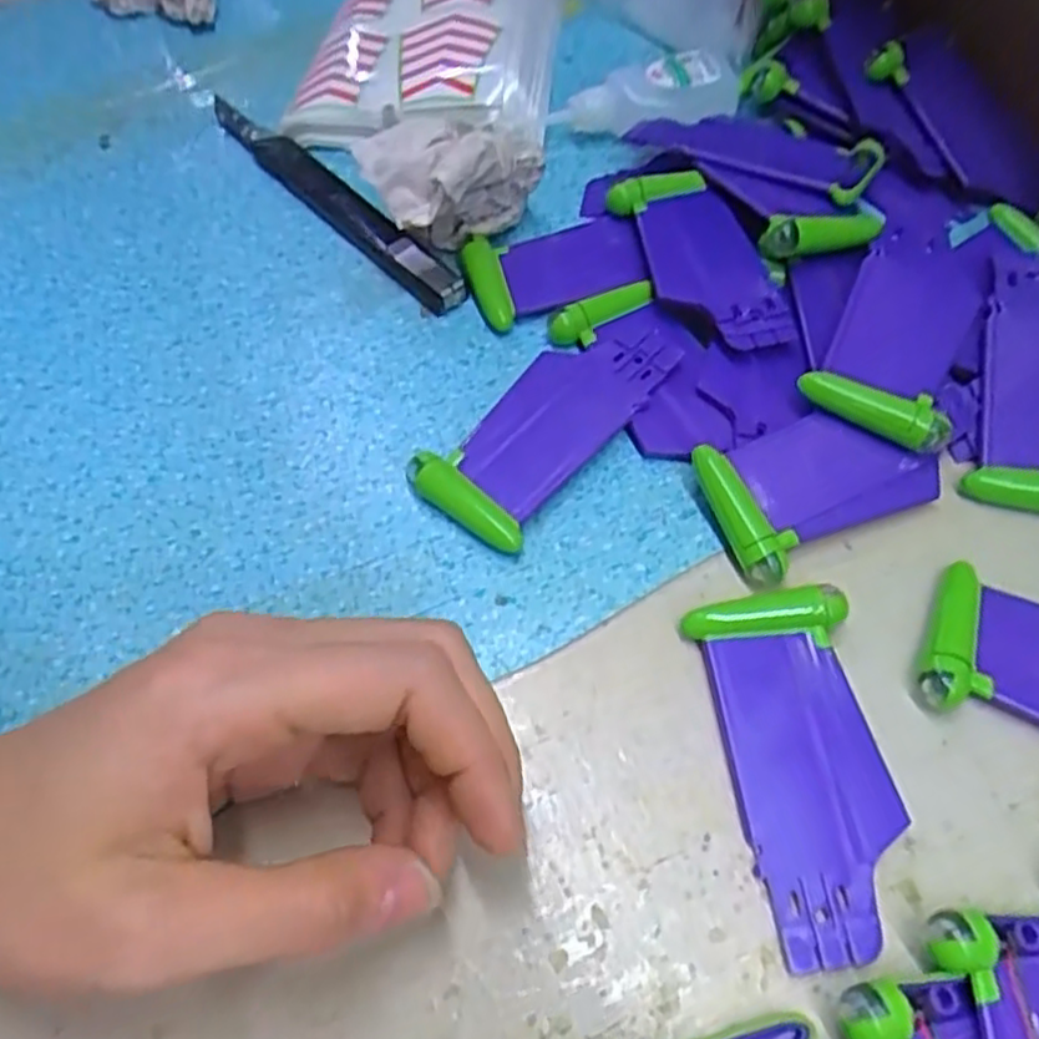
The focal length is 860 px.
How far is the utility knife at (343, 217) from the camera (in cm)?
33.1
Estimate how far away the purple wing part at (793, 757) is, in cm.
21.6
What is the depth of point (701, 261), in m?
0.291
